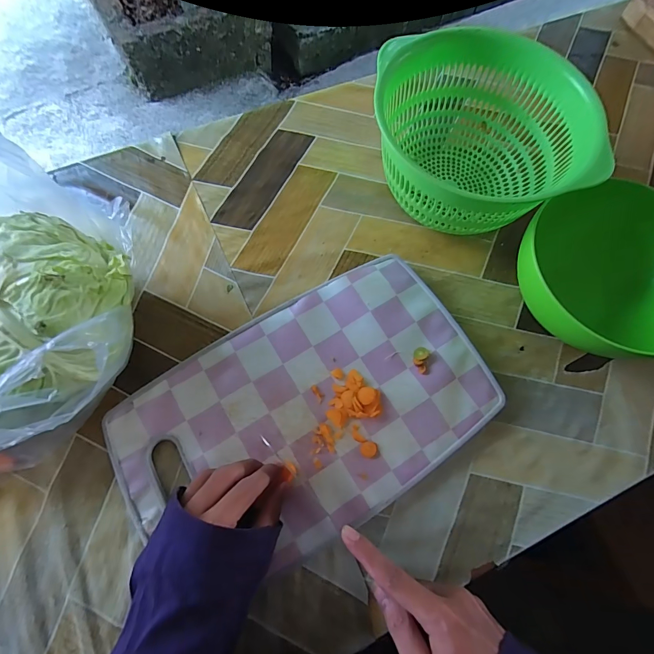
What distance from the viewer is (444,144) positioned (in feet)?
1.58

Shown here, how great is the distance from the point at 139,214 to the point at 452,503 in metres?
0.47

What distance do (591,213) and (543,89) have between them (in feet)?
0.47

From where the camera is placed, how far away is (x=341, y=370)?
0.38 m

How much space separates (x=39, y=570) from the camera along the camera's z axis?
31.8cm

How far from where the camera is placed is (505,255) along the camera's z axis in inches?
17.06

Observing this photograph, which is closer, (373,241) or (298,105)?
(373,241)

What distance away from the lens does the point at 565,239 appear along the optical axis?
408mm

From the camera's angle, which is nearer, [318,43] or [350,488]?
[350,488]

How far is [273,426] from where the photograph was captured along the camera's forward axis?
355mm

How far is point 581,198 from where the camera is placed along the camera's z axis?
1.291 ft

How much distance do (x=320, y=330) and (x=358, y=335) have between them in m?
0.04

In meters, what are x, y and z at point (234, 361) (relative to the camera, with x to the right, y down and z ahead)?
(-0.094, 0.035, 0.374)

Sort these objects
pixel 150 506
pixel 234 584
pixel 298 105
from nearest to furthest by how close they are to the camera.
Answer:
pixel 234 584, pixel 150 506, pixel 298 105

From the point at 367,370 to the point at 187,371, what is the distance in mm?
183

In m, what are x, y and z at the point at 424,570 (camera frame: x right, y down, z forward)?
(0.088, 0.220, 0.332)

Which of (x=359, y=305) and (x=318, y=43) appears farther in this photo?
(x=318, y=43)

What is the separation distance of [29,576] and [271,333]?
0.29 m

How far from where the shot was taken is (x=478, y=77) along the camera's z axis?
428 millimetres

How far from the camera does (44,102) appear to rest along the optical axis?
1.73 meters

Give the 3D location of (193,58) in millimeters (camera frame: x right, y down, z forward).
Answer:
(-605, -1217, 1661)

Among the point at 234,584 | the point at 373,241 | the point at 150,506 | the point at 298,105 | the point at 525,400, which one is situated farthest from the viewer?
the point at 298,105

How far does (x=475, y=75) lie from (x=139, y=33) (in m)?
1.73
